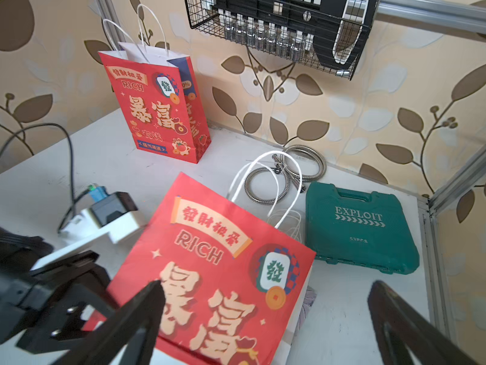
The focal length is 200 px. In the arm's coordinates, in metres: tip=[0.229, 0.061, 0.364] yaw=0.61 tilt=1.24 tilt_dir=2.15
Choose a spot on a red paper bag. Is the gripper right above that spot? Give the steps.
Red paper bag: at (230, 268)
Going straight down, the gripper lands at: (254, 357)
Offset right in the picture ≈ -0.036 m
Offset up in the picture ≈ 0.075 m
Picture right, in the arm's axes = (cos(yaw), sin(yaw)) = (cos(0.61), sin(0.61)) = (0.820, 0.573)
Picture up, in the arm's axes = (-sin(yaw), cos(yaw)) = (-0.573, 0.820)
Move = offset right × picture right + offset up × picture up = -0.036 × (0.820, 0.573) + 0.075 × (-0.573, 0.820) = (-0.072, 0.041) m
New position = tip + move = (0.229, 0.061) + (-0.072, 0.041) = (0.157, 0.102) m
Length of the move = √((-0.072)² + 0.041²) = 0.083 m
Lined up (within 0.02 m)? 0.083 ≥ 0.02, so no
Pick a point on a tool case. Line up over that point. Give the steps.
Tool case: at (357, 230)
Going straight down, the gripper lands at: (254, 357)
Offset right in the picture ≈ 0.234 m
Offset up in the picture ≈ 0.226 m
Picture right, in the arm's axes = (cos(yaw), sin(yaw)) = (cos(0.61), sin(0.61)) = (0.820, 0.573)
Picture up, in the arm's axes = (-sin(yaw), cos(yaw)) = (-0.573, 0.820)
Move = offset right × picture right + offset up × picture up = 0.234 × (0.820, 0.573) + 0.226 × (-0.573, 0.820) = (0.062, 0.319) m
New position = tip + move = (0.229, 0.061) + (0.062, 0.319) = (0.291, 0.380) m
Length of the move = √(0.062² + 0.319²) = 0.325 m
Lined up already (within 0.02 m)? 0.325 ≥ 0.02, so no
